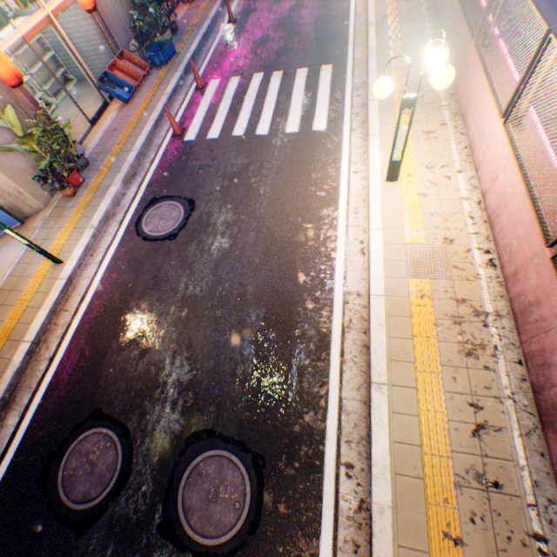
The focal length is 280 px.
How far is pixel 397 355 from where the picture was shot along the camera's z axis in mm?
4090

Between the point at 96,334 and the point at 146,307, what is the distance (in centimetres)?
108

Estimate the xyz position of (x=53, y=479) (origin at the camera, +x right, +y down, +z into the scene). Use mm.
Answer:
(-3471, 3109, 4297)

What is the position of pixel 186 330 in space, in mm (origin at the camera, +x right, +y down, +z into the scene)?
(-1692, 954, 5133)

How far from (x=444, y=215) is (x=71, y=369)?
7.43 meters

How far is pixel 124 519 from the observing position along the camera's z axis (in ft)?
12.8

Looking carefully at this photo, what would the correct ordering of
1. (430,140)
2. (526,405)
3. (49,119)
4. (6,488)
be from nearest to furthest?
(526,405) → (6,488) → (430,140) → (49,119)

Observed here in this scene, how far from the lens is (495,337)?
398 centimetres

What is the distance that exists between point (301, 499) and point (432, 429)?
193cm

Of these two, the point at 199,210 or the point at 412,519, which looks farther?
the point at 199,210

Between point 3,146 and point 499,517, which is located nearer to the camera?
point 499,517

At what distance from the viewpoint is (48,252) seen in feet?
19.3

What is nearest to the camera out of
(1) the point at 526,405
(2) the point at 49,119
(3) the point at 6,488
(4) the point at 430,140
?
(1) the point at 526,405

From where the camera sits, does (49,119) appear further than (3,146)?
Yes

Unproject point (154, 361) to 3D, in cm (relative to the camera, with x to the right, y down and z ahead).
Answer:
(-220, 148, 495)

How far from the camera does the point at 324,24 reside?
1007 centimetres

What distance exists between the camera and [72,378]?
5074 millimetres

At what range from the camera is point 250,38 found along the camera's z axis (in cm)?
1059

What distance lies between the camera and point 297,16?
10.8 meters

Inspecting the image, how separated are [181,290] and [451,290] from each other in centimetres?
483

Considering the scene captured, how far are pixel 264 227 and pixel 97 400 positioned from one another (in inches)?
174

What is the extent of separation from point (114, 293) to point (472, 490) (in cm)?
662

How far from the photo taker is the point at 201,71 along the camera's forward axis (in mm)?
9992
